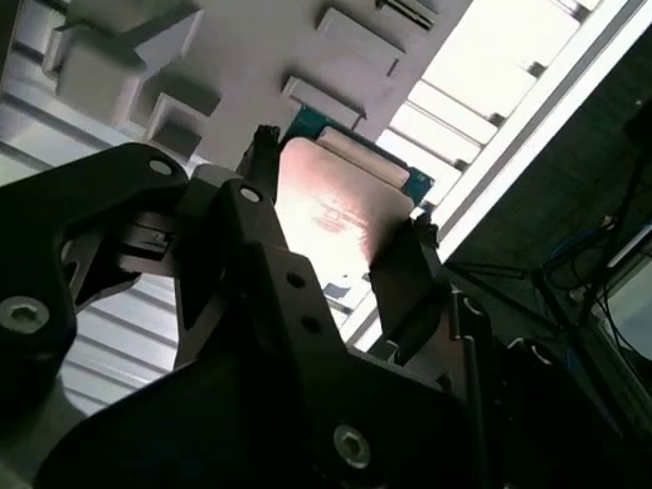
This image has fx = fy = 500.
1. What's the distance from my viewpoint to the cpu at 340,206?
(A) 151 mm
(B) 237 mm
(A) 151 mm
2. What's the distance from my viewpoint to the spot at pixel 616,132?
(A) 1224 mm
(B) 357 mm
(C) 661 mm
(A) 1224 mm
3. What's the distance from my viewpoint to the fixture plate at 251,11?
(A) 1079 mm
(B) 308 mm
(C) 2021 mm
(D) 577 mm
(B) 308 mm
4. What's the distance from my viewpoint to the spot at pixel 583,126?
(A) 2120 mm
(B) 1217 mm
(B) 1217 mm
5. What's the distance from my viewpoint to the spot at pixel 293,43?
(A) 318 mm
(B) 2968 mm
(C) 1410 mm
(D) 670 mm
(A) 318 mm
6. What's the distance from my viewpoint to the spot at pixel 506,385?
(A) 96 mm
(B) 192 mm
(A) 96 mm
